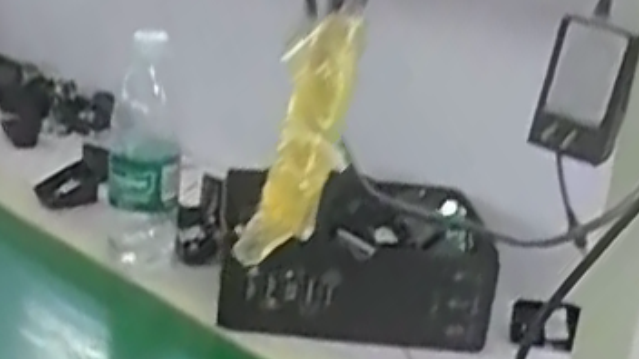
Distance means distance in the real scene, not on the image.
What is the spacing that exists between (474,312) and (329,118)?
634 mm

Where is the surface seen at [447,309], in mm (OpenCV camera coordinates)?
(111, 112, 883)

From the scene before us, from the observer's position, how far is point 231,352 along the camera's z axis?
34.41 inches

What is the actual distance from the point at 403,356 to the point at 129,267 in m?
0.31

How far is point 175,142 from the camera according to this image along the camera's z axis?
1.00 m

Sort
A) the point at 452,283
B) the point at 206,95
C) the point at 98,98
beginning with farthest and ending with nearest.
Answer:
the point at 98,98 → the point at 206,95 → the point at 452,283

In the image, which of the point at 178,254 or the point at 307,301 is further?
the point at 178,254

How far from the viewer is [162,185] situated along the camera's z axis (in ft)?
3.17

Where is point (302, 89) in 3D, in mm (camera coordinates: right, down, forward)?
(-5, -25, 279)

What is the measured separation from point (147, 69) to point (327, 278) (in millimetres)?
264

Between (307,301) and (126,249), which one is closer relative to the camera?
(307,301)

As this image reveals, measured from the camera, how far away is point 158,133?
99.7 centimetres

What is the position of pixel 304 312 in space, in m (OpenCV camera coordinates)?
(-0.014, 0.117, 0.885)

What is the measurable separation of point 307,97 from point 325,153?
1.6 cm

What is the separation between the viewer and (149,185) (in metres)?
0.95

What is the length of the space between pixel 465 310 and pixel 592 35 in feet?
1.13

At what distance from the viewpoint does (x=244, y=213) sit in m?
0.91

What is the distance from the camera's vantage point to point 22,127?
1348mm

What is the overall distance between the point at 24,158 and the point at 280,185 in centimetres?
118.0

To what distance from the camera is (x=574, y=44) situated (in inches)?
24.14

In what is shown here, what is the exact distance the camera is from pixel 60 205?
1160 mm

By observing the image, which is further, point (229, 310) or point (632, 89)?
point (229, 310)

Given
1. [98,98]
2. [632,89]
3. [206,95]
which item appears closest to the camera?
[632,89]
